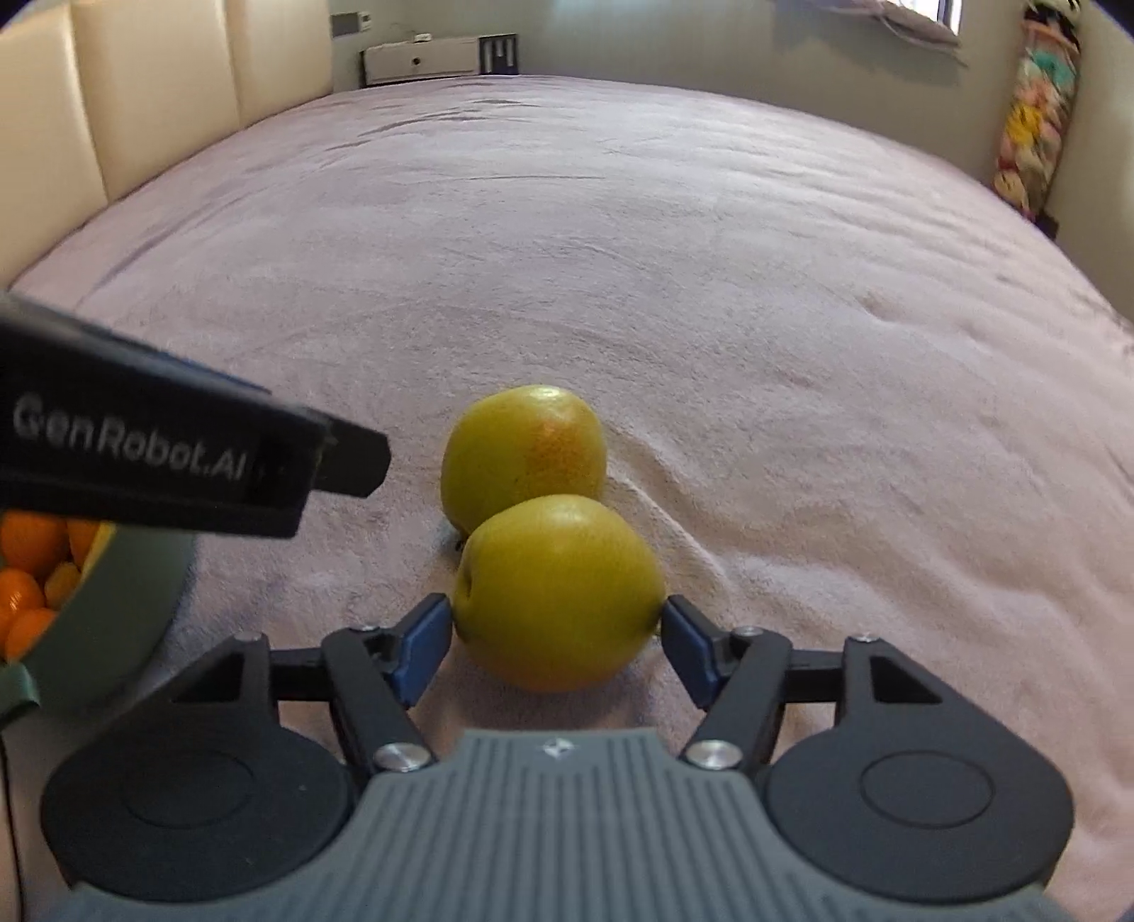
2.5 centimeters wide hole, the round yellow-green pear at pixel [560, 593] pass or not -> nope
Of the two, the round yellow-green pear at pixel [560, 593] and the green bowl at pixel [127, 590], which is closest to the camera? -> the round yellow-green pear
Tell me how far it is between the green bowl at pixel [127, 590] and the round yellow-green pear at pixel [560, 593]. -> 15.8 centimeters
